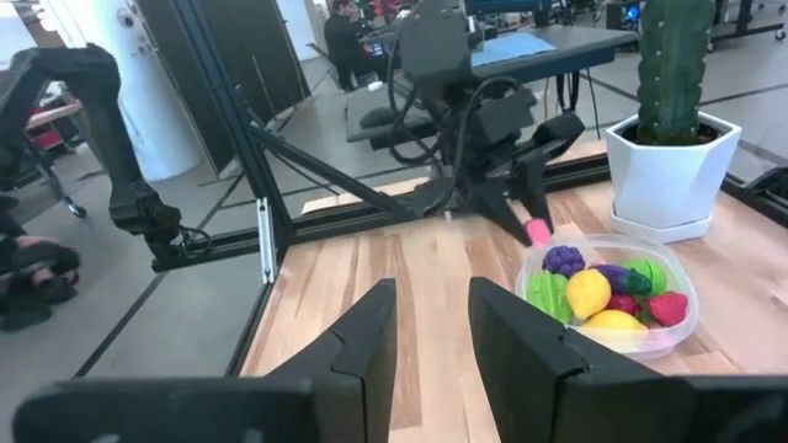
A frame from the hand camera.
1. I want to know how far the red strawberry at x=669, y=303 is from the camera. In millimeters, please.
It's about 382 mm away.
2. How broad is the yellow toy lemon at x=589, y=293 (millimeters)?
45 mm wide.
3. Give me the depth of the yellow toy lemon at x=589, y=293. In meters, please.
The yellow toy lemon at x=589, y=293 sits about 0.407 m away.
